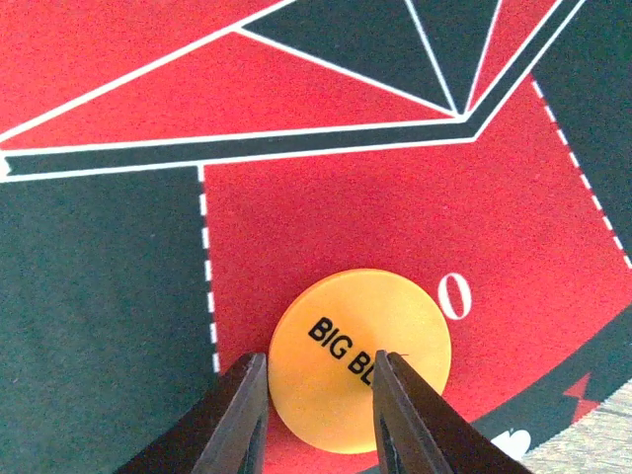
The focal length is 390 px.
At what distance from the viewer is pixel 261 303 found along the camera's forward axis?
0.093 metres

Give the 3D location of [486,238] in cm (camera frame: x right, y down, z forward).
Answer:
(4.7, 0.0, 10.4)

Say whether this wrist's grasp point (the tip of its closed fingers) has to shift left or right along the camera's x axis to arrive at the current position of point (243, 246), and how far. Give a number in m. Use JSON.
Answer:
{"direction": "left", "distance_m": 0.018}

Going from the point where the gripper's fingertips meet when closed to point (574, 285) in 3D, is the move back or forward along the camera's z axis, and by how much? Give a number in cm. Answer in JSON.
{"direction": "forward", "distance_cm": 1.8}

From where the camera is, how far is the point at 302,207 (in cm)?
9.2

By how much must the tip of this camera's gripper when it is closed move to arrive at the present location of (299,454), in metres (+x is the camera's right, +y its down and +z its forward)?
(-0.005, 0.023, 0.006)

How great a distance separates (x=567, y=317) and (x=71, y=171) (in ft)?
0.449

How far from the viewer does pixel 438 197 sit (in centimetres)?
10.0

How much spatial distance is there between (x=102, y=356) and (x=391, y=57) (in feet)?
0.318

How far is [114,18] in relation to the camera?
78 millimetres

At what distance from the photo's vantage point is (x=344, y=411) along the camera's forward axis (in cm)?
9.6

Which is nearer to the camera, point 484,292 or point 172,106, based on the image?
point 172,106

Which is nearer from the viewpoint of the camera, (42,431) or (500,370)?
(42,431)

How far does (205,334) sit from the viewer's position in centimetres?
9.1

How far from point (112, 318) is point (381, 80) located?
0.273ft

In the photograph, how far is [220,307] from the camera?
0.299 feet

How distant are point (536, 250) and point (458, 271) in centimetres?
2.5

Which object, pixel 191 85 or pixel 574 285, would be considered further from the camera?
pixel 574 285

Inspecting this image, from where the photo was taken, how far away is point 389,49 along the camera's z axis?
0.091 meters

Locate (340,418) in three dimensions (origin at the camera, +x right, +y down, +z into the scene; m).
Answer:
(0.007, 0.045, 0.096)

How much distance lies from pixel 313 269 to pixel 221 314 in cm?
2.4

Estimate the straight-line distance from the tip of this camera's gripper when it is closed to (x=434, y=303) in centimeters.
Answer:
3.4

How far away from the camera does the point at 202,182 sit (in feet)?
0.283

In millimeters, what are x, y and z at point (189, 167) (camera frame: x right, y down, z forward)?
(-28, -15, 85)

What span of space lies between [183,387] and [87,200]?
4.8 centimetres
